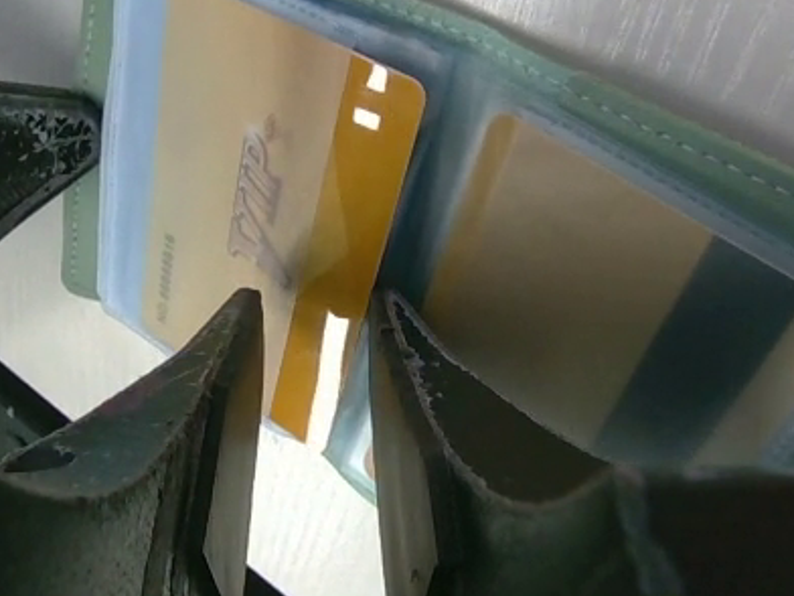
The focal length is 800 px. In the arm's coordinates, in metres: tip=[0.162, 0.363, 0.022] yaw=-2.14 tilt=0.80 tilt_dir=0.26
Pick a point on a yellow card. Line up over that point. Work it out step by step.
Yellow card: at (284, 132)
Spot straight below the gripper: (321, 299)
Gap right in the image ≈ -0.008 m
Gap up in the image ≈ 0.032 m
Image right, in the arm's axes = (cos(yaw), sin(yaw)) = (cos(-2.14), sin(-2.14)) = (-0.539, -0.842)
Image up, in the arm's axes = (-sin(yaw), cos(yaw)) = (0.842, -0.539)
Move = gap right · image right + gap up · image up = -0.008 · (-0.539, -0.842) + 0.032 · (0.842, -0.539) = (0.031, -0.011) m
New position = tip + move = (0.162, 0.363) + (0.031, -0.011) = (0.193, 0.352) m
Length of the move = √(0.031² + (-0.011)²) = 0.033 m
Lined up to begin with (within 0.02 m)? 0.033 ≥ 0.02, so no
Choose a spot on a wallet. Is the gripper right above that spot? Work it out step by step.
Wallet: at (675, 299)
Spot straight below the gripper: (321, 299)
Gap right in the image ≈ 0.061 m
Gap up in the image ≈ 0.019 m
Image right, in the arm's axes = (cos(yaw), sin(yaw)) = (cos(-2.14), sin(-2.14)) = (-0.539, -0.842)
Image up, in the arm's axes = (-sin(yaw), cos(yaw)) = (0.842, -0.539)
Move = gap right · image right + gap up · image up = 0.061 · (-0.539, -0.842) + 0.019 · (0.842, -0.539) = (-0.017, -0.062) m
New position = tip + move = (0.162, 0.363) + (-0.017, -0.062) = (0.145, 0.301) m
Length of the move = √((-0.017)² + (-0.062)²) = 0.064 m
Lined up (within 0.02 m)? 0.064 ≥ 0.02, so no
